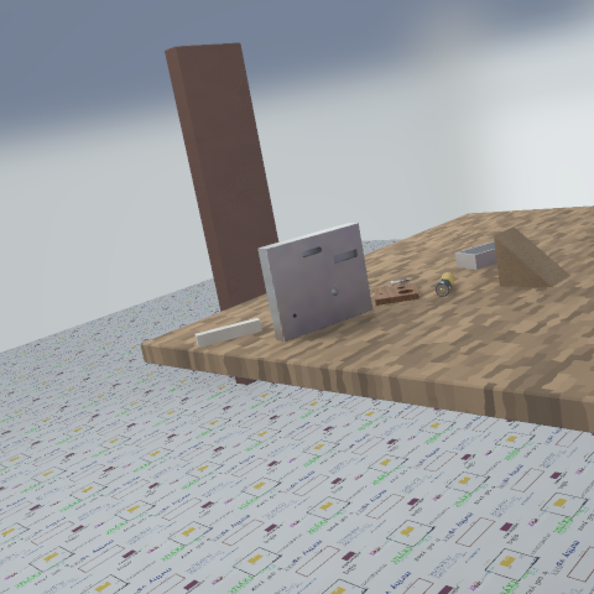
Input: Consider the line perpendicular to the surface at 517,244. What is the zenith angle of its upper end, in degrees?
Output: 43
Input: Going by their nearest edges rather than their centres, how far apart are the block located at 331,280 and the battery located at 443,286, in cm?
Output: 8.8
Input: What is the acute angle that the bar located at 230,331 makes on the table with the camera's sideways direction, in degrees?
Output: 18
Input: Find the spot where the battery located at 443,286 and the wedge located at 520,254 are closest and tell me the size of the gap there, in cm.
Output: 6.4
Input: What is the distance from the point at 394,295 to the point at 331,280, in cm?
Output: 11.1
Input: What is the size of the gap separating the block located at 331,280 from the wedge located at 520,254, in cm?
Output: 17.4
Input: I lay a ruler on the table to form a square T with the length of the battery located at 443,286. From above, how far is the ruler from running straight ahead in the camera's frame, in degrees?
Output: 71
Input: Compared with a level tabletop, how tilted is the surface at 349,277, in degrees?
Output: 90
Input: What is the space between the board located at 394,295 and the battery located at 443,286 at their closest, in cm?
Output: 2.4
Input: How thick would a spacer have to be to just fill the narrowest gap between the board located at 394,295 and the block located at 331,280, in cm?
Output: 1.5
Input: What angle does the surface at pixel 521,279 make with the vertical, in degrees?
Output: 0
